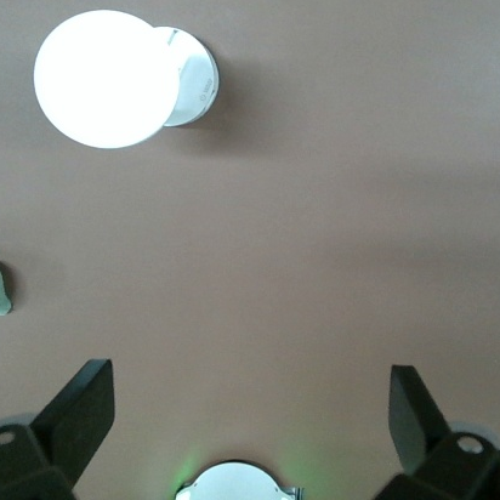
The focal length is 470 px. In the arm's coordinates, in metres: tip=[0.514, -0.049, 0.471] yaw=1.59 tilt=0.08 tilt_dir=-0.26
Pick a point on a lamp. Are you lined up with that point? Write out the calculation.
Lamp: pixel (117, 78)
Going straight down, the gripper lands at: (281, 202)
Error right in the picture: about -0.129 m
Error up in the picture: about 0.139 m
Picture right, in the arm's axes = (cos(yaw), sin(yaw)) = (cos(1.59), sin(1.59)) = (-0.019, 1.000)
Picture up, in the arm's axes = (-sin(yaw), cos(yaw)) = (-1.000, -0.019)
Move = error right * picture right + error up * picture up = -0.129 * (-0.019, 1.000) + 0.139 * (-1.000, -0.019) = (-0.137, -0.132) m
Target = tip + move = (0.514, -0.049) + (-0.137, -0.132) = (0.377, -0.181) m
Distance to move = sqrt((-0.137)^2 + (-0.132)^2) = 0.190 m
Lined up (within 0.02 m)? 0.190 >= 0.02, so no
